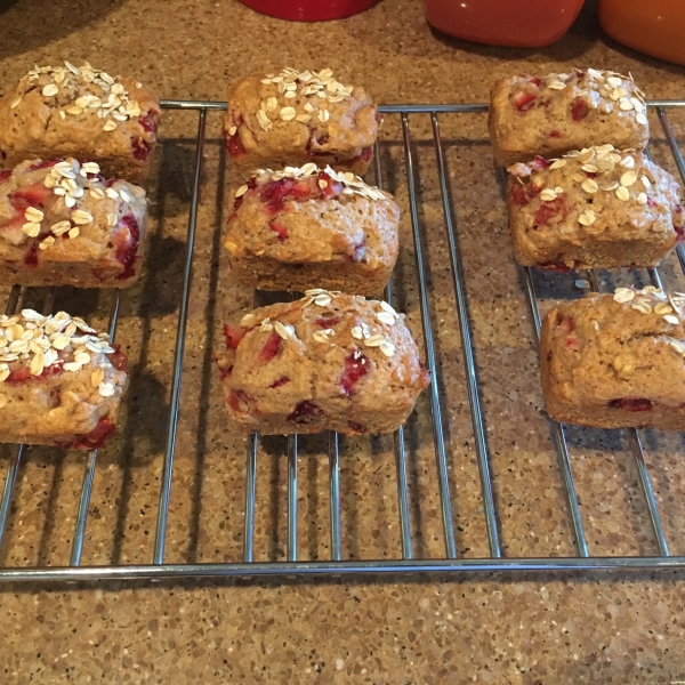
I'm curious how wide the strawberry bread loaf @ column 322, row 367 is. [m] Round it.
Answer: approx. 0.07 m
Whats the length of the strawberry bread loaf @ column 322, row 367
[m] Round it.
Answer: approx. 0.09 m
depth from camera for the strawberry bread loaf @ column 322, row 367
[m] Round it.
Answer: approx. 0.46 m
